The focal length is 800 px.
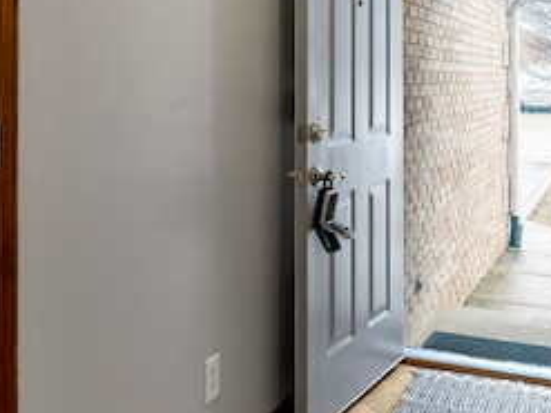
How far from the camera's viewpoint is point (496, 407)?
308cm

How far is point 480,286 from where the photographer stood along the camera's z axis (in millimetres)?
6126

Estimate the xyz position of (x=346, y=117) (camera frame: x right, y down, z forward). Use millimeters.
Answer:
(256, -327, 2873)

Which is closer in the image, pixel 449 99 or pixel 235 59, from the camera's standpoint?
pixel 235 59

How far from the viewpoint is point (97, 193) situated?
182cm

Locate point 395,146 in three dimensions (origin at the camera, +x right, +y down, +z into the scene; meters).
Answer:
(0.50, -0.26, 3.34)

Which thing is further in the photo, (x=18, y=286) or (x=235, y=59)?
(x=235, y=59)

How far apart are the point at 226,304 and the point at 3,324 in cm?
100

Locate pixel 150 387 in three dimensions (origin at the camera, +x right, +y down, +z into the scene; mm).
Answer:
(-324, 459, 2088)

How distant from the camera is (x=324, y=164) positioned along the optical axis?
269 cm

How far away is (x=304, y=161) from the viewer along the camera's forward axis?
102 inches

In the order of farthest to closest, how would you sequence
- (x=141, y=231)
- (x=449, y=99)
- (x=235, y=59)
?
(x=449, y=99) > (x=235, y=59) > (x=141, y=231)

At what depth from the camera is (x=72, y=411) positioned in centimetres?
179

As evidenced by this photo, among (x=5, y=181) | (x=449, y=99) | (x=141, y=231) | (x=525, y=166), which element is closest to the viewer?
(x=5, y=181)

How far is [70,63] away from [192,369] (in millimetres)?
994

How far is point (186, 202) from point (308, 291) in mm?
653

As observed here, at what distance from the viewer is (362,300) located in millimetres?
3099

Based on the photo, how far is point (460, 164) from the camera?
5.46 metres

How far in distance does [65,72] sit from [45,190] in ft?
0.85

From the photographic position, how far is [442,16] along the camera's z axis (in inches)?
191

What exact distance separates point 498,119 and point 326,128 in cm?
468

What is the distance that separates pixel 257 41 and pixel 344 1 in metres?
0.45

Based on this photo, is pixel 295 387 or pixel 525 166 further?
pixel 525 166
